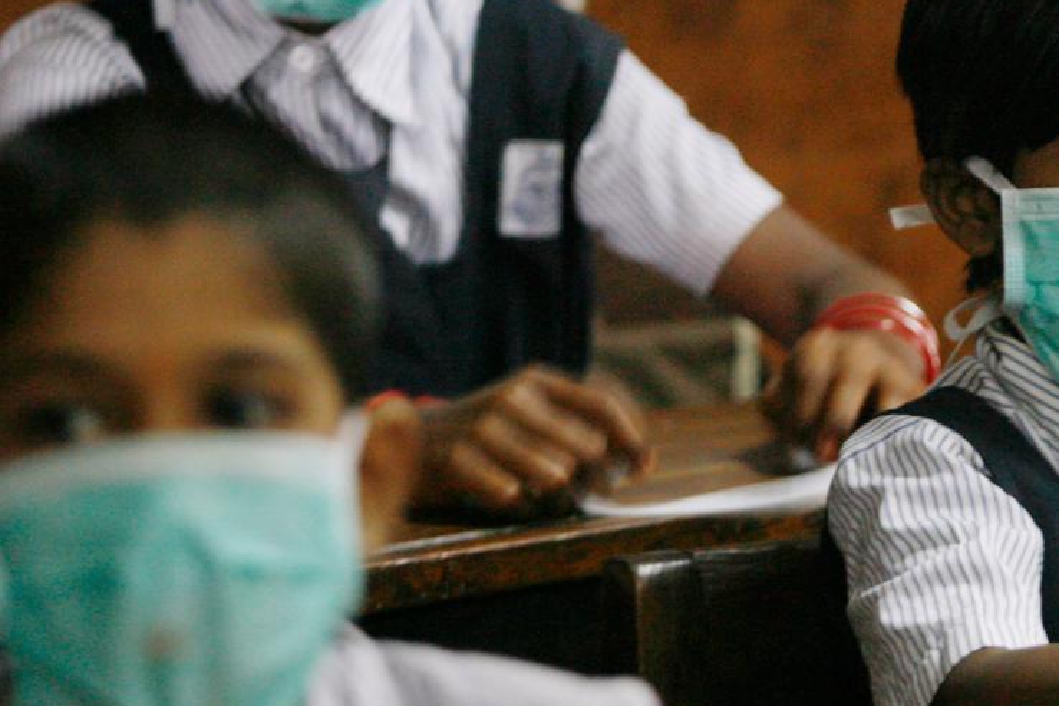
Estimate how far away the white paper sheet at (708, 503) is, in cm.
470.5
